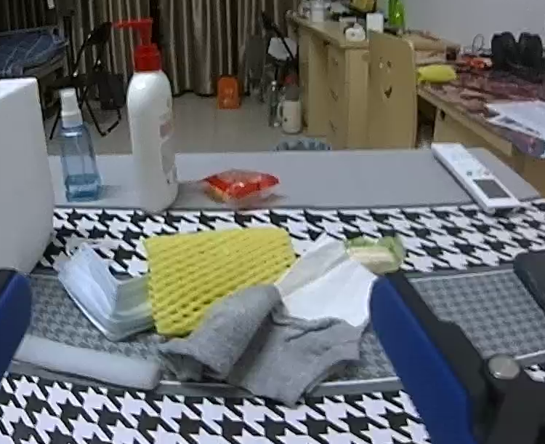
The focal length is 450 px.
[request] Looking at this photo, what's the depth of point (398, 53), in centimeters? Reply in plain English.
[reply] About 108 cm from the camera.
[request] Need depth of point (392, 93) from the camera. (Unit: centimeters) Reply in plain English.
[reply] Around 118 cm.
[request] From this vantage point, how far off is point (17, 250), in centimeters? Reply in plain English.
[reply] About 32 cm.
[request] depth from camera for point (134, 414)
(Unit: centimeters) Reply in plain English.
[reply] 24 cm.
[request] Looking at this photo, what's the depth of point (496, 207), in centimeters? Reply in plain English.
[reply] Depth: 44 cm.
